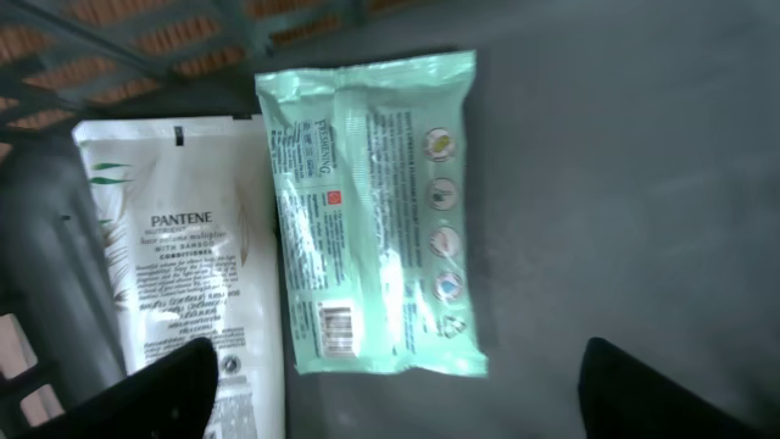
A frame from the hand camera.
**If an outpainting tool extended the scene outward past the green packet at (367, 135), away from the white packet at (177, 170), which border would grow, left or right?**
Right

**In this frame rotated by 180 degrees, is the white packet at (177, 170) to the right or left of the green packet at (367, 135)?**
Right

